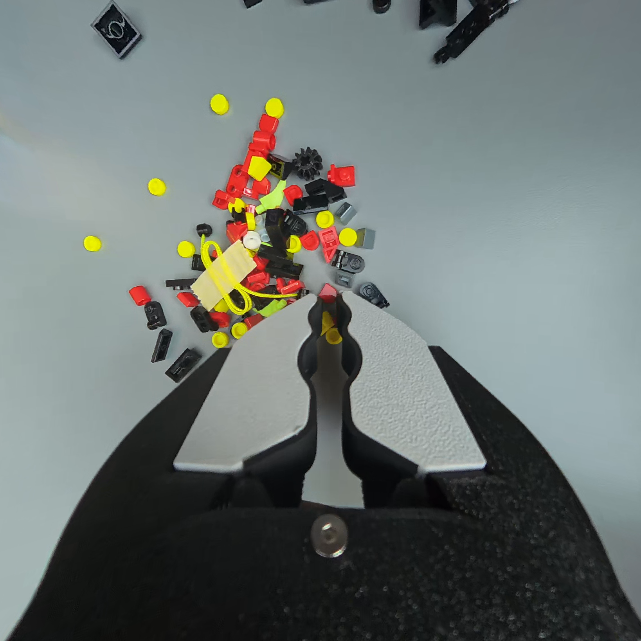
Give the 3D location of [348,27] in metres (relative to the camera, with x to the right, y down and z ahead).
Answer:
(0.013, -0.129, 0.137)

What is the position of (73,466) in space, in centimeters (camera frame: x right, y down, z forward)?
(-14.1, 8.4, 18.7)

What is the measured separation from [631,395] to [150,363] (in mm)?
221

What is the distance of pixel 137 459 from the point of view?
0.066 metres

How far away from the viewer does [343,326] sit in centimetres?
12.4

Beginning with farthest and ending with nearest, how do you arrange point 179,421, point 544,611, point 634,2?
point 634,2
point 179,421
point 544,611

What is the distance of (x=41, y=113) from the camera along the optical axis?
17.6cm

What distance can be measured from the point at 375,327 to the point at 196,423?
5.8 centimetres

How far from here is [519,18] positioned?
4.78 inches

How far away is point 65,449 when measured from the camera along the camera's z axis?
18.8 cm

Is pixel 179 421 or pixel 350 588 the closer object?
pixel 350 588

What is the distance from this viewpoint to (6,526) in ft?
0.663

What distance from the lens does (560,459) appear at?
0.129 metres

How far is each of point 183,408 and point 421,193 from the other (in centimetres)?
12.3

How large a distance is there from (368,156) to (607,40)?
0.097 m

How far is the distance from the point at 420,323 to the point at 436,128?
0.275 feet

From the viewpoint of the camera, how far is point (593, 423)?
0.411 ft

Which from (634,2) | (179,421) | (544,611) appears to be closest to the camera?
(544,611)

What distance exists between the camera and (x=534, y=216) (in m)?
0.125

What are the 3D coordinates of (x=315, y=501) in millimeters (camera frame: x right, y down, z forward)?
(-2, 89, 156)

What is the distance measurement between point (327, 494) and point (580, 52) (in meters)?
0.216

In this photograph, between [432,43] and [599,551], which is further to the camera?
[432,43]

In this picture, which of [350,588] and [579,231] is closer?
[350,588]
